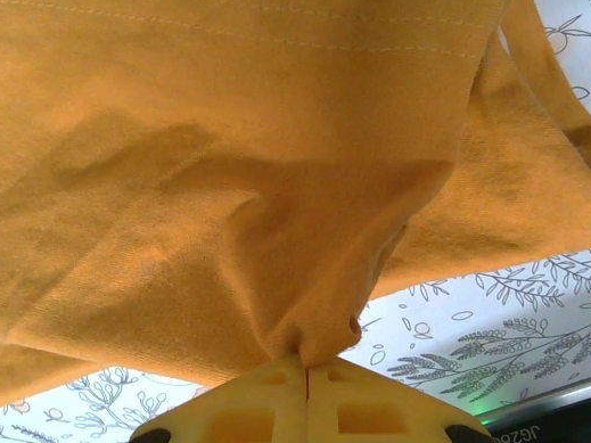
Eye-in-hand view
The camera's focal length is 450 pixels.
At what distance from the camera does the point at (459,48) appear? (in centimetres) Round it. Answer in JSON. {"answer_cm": 11}
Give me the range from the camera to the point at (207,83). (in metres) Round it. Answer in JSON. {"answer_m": 0.12}
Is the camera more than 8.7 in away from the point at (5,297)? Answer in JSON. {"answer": false}
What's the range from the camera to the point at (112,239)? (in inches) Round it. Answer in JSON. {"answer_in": 6}
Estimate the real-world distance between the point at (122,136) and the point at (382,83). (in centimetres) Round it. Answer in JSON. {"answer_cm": 8}
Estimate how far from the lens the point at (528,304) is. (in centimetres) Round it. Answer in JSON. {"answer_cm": 17}
